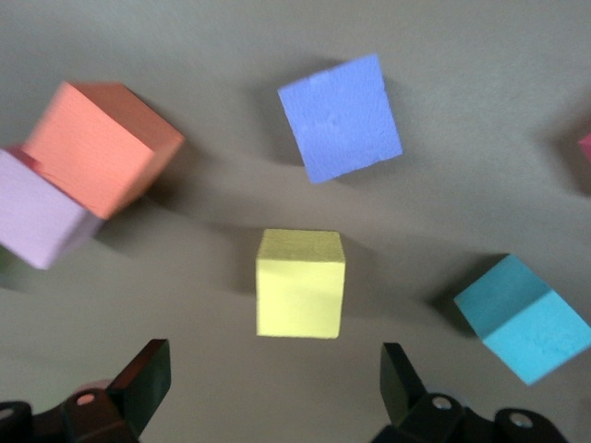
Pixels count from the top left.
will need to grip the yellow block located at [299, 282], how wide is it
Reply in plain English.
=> I'd say 2.3 inches.
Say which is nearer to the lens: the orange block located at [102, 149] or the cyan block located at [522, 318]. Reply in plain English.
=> the orange block
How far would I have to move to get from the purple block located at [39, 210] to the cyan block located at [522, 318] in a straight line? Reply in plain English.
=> Around 13.2 inches, point to point.
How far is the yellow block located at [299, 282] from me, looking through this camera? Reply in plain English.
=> It's 9.5 inches away.
